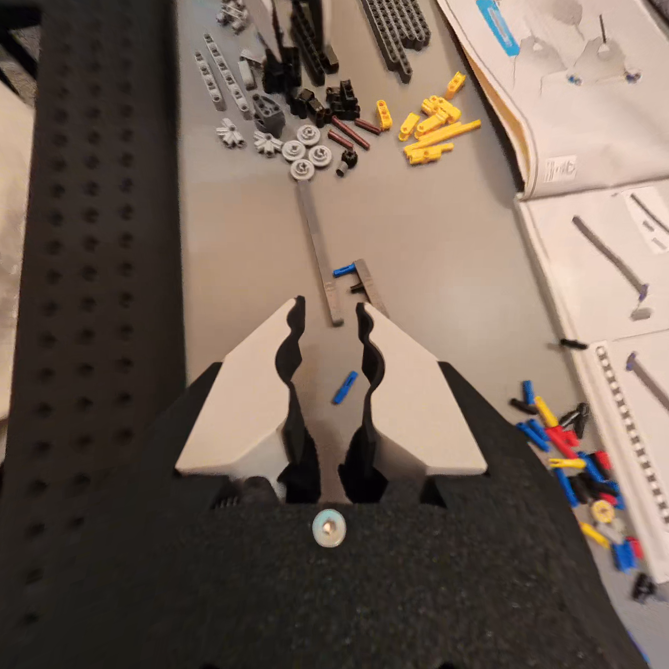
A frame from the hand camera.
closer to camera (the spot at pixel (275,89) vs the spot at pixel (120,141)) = spot at pixel (120,141)
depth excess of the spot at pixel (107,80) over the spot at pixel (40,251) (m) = 0.029
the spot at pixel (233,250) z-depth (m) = 0.213
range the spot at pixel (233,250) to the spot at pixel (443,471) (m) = 0.204
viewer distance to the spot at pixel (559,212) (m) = 0.219
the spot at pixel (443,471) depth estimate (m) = 0.062
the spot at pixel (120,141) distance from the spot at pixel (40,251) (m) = 0.097
